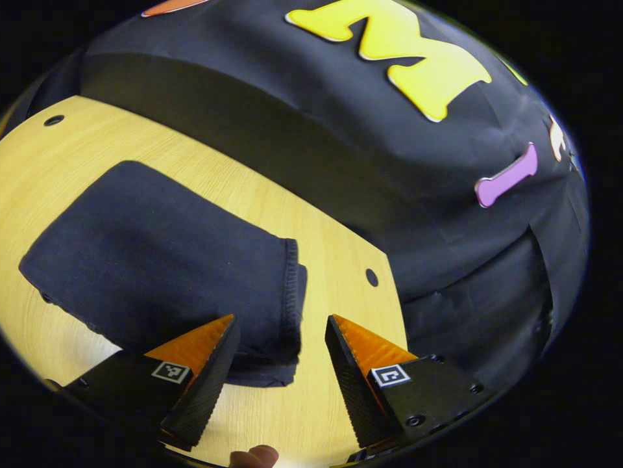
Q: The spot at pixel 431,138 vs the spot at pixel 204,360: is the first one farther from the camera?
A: Yes.
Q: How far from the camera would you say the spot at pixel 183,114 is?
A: Around 0.219 m.
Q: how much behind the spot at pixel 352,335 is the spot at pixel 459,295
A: Around 0.447 m.
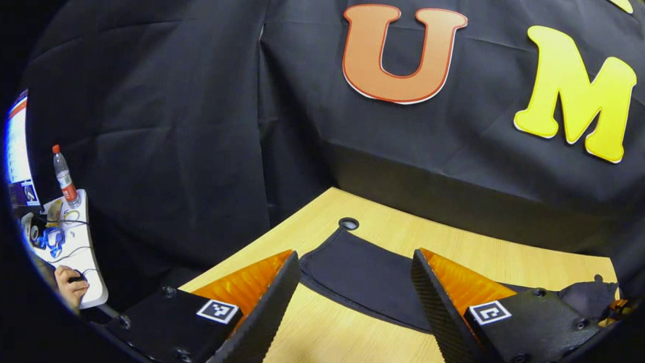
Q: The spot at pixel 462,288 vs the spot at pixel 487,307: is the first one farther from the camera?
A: Yes.
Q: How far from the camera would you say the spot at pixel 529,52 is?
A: Around 0.206 m.
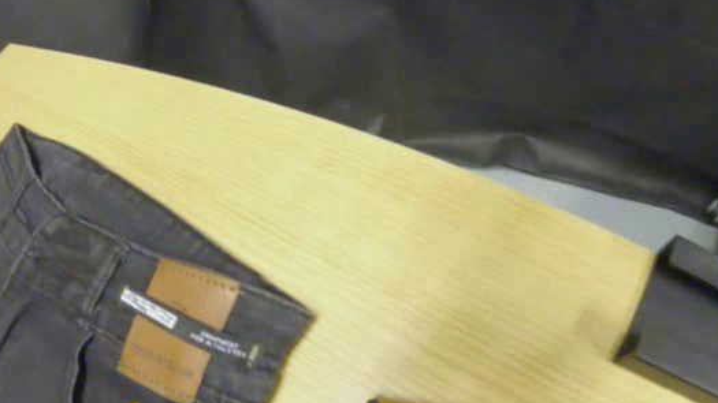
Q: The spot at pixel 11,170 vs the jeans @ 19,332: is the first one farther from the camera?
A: Yes.
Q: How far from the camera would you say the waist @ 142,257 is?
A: Around 0.185 m.
